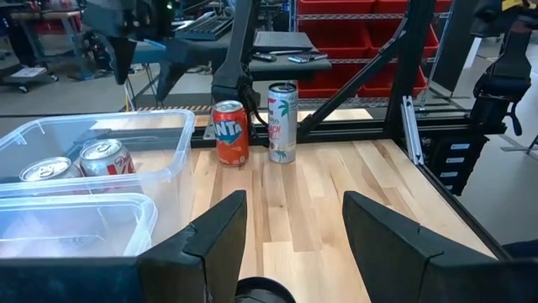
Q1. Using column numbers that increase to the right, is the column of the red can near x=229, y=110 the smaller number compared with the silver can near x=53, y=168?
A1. No

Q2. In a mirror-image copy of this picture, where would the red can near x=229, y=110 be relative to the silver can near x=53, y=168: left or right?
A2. Left

